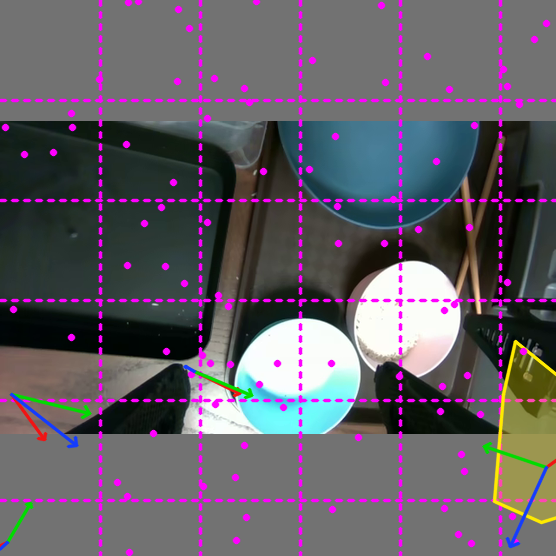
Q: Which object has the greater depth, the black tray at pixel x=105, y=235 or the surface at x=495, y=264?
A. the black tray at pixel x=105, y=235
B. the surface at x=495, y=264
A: B
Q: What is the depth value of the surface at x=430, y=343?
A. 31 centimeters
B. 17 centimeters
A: A
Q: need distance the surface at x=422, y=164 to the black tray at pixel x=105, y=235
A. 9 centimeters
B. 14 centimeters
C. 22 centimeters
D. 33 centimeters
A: D
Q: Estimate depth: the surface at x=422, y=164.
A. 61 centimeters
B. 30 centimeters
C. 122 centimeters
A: B
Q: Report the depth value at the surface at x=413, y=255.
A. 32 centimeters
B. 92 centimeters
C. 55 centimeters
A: A
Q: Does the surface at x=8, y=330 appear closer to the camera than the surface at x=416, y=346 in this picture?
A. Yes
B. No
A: A
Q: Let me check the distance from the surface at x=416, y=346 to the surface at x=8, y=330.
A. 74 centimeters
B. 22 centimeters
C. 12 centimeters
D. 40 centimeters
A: D
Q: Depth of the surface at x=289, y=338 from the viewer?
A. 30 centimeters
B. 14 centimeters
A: A
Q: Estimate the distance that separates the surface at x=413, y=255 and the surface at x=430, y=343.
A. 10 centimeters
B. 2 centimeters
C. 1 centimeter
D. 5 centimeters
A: A
